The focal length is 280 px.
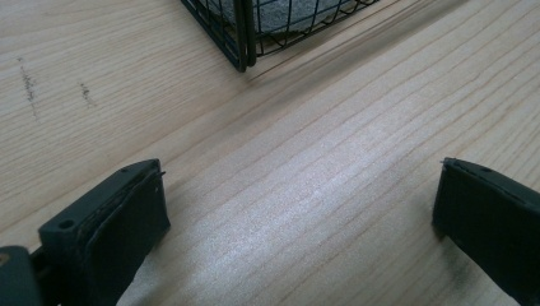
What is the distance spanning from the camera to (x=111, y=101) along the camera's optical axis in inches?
4.78

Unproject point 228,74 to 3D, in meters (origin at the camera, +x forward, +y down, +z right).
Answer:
(0.128, -0.036, -0.019)

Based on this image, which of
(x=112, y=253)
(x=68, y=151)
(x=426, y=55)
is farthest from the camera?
(x=426, y=55)

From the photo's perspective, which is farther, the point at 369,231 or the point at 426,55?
the point at 426,55

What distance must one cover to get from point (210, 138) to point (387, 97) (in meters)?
0.078

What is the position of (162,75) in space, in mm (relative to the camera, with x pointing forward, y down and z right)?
(128, -36, -50)

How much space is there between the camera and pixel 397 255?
9.2cm

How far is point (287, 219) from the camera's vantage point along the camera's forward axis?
0.321ft

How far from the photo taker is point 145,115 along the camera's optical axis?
11.8 cm

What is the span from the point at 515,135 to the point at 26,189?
7.61 inches

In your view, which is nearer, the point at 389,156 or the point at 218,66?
the point at 389,156

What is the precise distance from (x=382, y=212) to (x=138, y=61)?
12.6 centimetres

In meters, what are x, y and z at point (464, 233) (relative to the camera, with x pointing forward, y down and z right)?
(0.076, 0.022, 0.054)

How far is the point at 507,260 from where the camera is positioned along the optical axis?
64mm

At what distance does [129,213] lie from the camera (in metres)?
0.066

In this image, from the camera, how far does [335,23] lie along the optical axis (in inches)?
5.61

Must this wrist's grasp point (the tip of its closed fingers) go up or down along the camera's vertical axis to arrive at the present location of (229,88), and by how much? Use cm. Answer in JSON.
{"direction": "up", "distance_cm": 3.6}

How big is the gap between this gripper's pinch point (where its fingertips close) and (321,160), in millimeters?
13

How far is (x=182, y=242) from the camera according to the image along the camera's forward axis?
0.094m

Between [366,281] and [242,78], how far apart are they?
0.312 feet

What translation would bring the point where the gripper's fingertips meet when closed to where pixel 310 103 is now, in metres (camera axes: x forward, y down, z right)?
(0.006, -0.029, 0.008)

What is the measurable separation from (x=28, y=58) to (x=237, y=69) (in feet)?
0.340

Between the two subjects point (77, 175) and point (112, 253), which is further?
point (77, 175)

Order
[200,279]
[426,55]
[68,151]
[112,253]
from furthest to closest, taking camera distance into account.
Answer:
[426,55]
[68,151]
[200,279]
[112,253]

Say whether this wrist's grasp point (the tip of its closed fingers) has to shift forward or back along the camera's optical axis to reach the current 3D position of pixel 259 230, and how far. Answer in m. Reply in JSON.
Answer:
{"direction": "back", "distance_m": 0.017}

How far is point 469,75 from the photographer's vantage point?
4.96 inches

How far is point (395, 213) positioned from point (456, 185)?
0.087 feet
